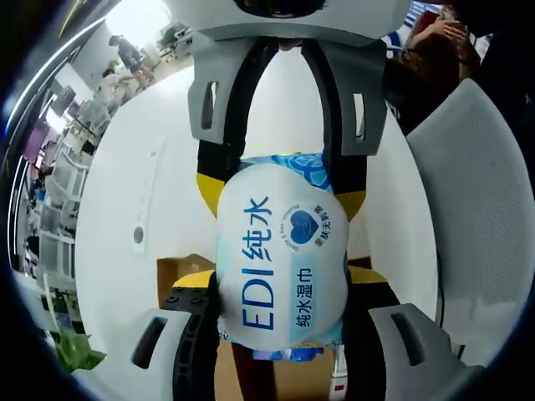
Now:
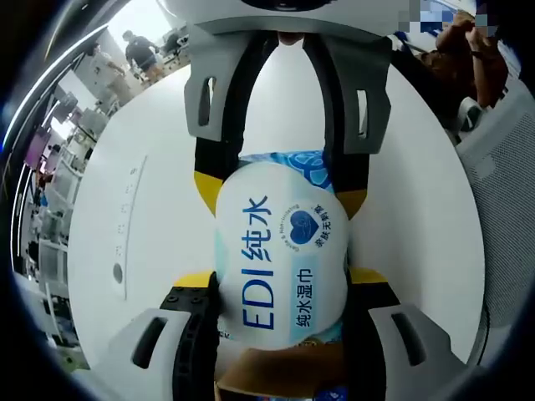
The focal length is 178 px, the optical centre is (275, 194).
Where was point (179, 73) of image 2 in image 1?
[183, 74]
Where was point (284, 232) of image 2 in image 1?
moved
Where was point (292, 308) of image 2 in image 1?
moved
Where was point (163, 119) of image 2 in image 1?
[176, 114]
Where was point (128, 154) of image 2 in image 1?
[145, 141]
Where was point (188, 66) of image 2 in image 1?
[191, 68]
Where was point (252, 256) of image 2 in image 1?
moved
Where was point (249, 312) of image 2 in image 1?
moved
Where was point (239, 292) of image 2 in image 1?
moved
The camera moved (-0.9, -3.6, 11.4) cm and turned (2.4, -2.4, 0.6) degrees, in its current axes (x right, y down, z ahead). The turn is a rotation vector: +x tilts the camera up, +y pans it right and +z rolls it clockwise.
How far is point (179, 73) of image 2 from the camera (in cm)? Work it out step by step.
Same point in image 1: (183, 74)
Lens distortion: too large to triangulate
Depth ≈ 45.5 cm
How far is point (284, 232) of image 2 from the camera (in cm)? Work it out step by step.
Same point in image 1: it moved, so can't triangulate
Depth ≈ 8.8 cm
